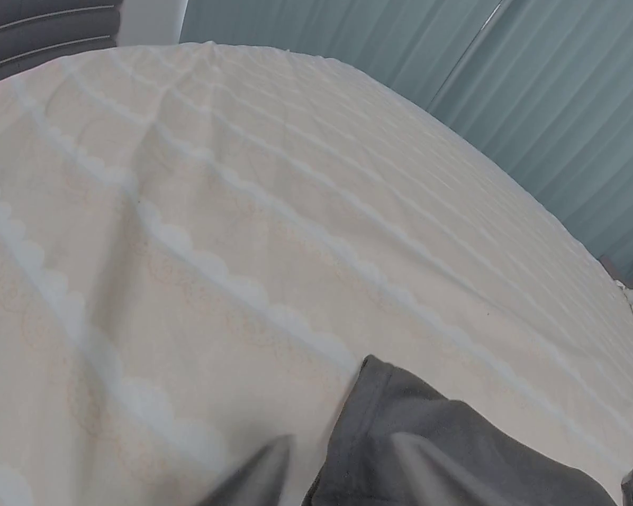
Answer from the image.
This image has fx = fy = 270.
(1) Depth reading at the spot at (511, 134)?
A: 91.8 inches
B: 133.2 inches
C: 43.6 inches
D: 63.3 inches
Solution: C
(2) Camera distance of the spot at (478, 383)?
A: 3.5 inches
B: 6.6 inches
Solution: B
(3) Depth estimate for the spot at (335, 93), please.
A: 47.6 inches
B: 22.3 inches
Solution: B
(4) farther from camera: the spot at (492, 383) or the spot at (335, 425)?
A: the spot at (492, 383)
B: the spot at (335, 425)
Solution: A
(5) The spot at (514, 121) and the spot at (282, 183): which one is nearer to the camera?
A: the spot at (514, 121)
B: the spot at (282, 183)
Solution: B
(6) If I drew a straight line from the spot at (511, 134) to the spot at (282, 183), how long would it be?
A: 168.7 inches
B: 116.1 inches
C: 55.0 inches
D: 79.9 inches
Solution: C
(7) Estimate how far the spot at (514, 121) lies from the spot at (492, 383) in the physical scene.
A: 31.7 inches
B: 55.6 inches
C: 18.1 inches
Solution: B
